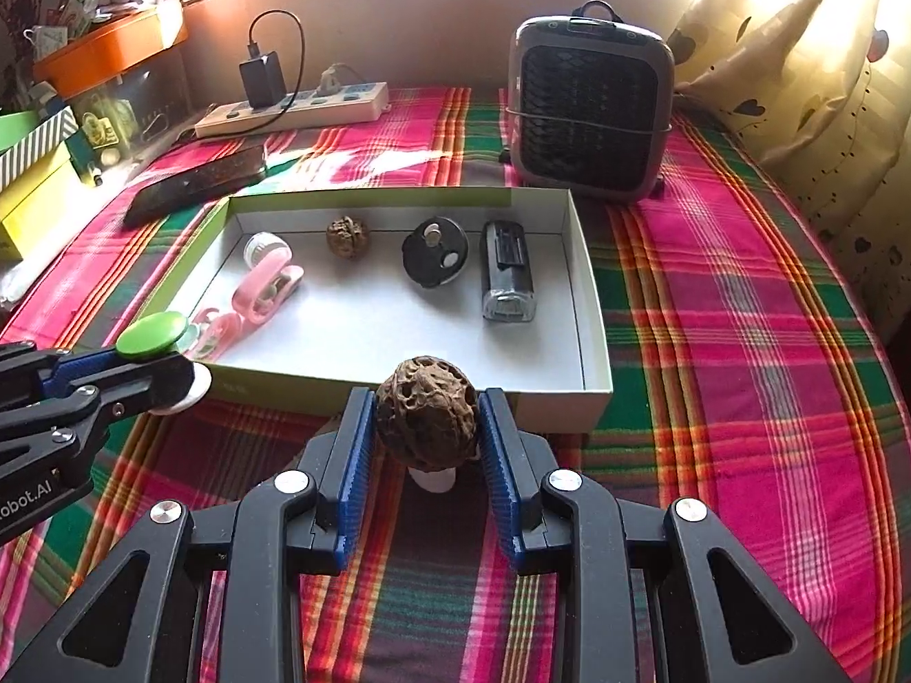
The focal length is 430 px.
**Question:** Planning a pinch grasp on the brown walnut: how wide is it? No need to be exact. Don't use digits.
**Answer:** three centimetres

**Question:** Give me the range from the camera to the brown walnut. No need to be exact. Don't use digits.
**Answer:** ten centimetres

